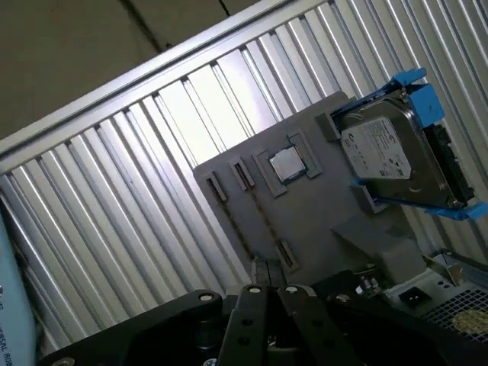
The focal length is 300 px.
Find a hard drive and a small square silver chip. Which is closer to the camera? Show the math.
Hard drive: at (389, 155), depth ≈ 26.4 cm
Small square silver chip: at (287, 164), depth ≈ 34.6 cm
Depths: 26.4 < 34.6
Answer: hard drive
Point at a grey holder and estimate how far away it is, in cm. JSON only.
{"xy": [306, 221], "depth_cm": 36.3}
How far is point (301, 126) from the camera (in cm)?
35.5
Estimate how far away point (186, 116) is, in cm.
35.8
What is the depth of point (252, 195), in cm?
35.5
